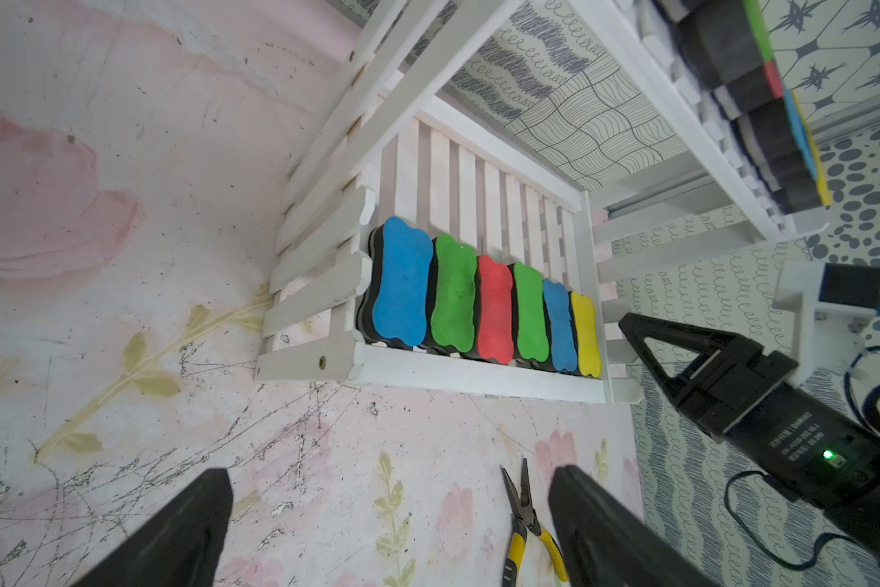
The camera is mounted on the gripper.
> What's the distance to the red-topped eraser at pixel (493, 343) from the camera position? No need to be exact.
23 cm.
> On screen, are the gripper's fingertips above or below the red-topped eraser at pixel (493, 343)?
Below.
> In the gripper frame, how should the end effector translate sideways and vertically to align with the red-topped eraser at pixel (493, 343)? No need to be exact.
7 cm right, 4 cm down.
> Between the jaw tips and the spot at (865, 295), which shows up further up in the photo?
The spot at (865, 295).
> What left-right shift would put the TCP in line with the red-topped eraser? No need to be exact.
7 cm right.
